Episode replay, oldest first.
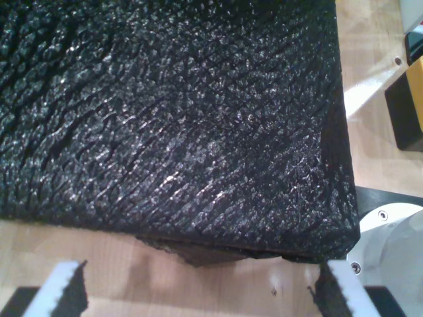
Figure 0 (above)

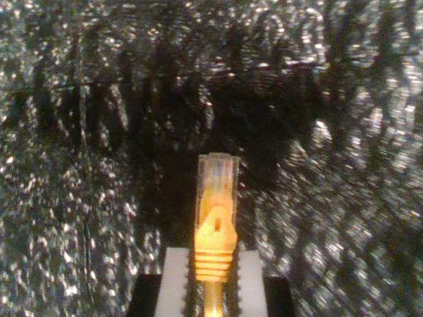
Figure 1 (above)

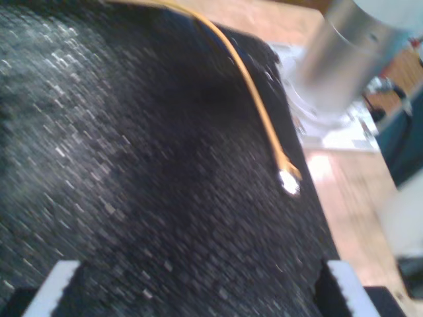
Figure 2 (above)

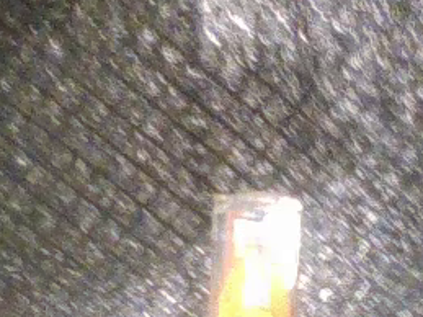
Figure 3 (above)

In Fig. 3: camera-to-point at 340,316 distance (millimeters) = 319
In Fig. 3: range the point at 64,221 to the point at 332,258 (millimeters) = 86
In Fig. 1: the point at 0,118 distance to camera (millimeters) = 126
